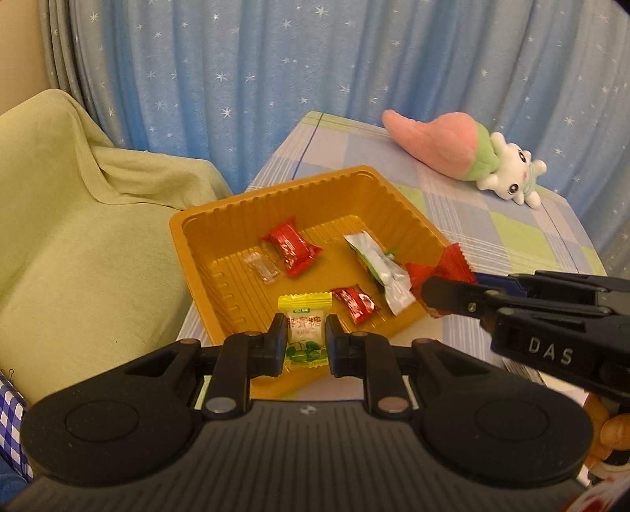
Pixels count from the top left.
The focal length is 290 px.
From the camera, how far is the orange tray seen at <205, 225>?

Roughly 30.6 cm.

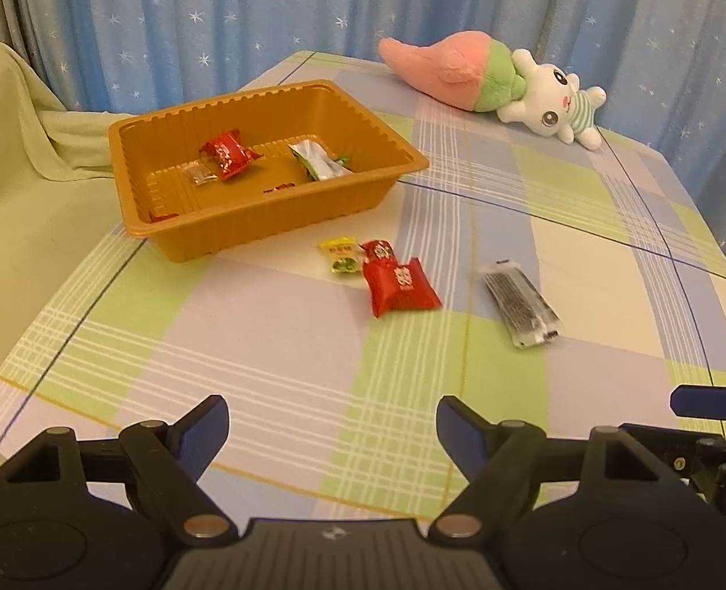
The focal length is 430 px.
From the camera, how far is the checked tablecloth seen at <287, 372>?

Roughly 29.6 cm.

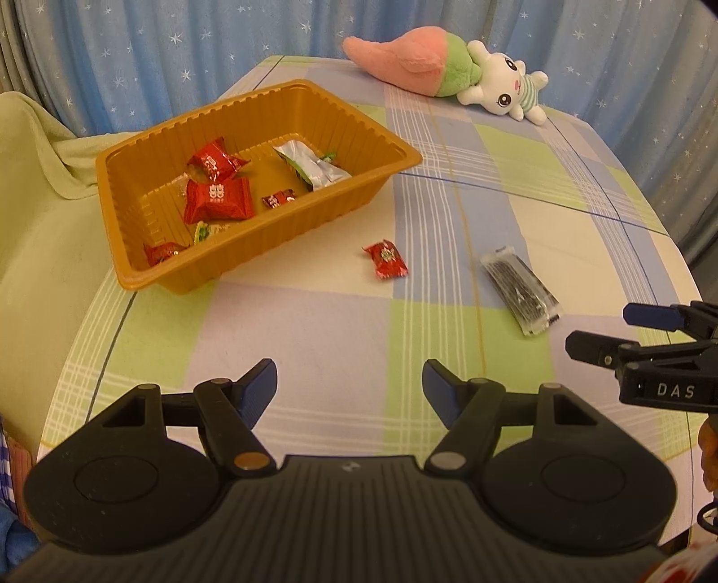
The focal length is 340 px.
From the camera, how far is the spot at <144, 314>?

Roughly 24.1 cm.

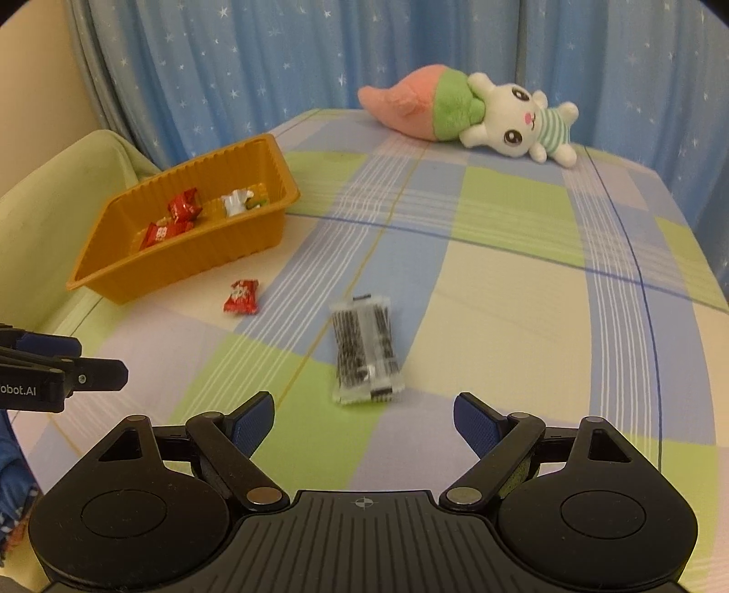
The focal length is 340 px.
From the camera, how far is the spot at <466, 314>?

Roughly 27.3 cm.

